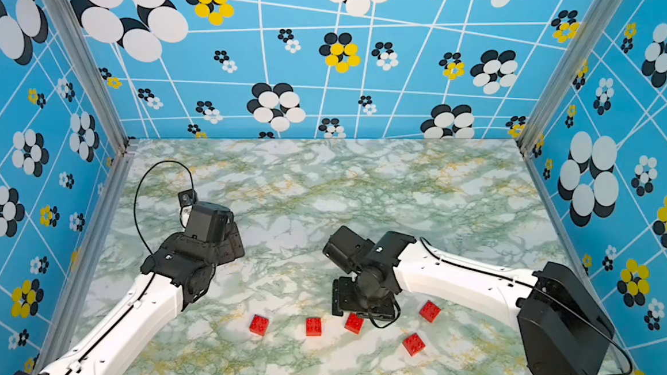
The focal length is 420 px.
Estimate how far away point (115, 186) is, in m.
1.157
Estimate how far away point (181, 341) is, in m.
0.873
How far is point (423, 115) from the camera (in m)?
1.203
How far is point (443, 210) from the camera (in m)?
1.081
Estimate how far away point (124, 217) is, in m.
1.071
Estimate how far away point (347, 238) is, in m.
0.713
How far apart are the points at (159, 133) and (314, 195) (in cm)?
50.9
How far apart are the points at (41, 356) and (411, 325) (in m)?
0.789
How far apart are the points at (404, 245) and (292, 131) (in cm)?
68.7
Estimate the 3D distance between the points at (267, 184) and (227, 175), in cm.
11.8
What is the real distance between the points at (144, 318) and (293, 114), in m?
0.790
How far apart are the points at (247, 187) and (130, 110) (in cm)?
39.8
